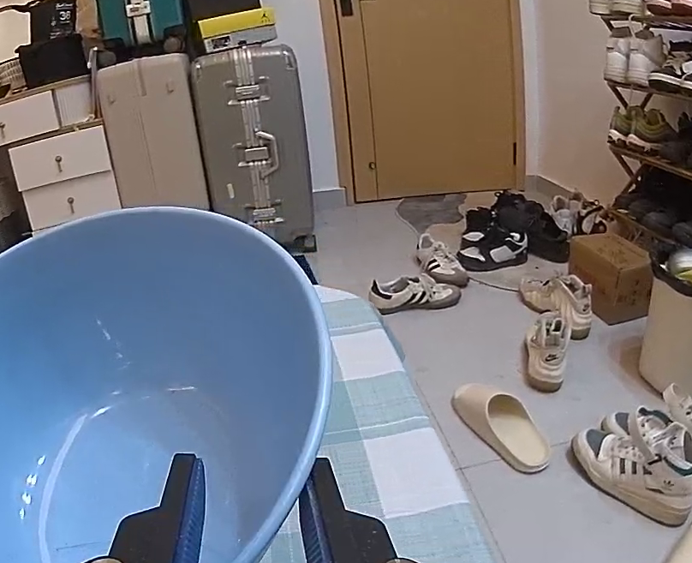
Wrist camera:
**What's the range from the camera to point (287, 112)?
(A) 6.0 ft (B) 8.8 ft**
(A) 6.0 ft

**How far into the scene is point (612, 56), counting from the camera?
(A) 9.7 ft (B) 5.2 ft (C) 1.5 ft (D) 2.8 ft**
(B) 5.2 ft

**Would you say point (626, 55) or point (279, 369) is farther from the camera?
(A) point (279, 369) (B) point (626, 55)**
(B) point (626, 55)

